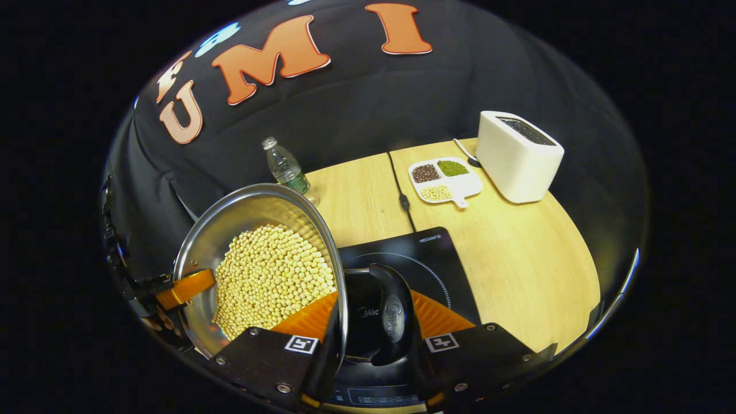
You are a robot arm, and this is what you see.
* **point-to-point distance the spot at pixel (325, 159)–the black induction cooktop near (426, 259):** 51 cm
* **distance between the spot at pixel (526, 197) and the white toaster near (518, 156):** 11 cm
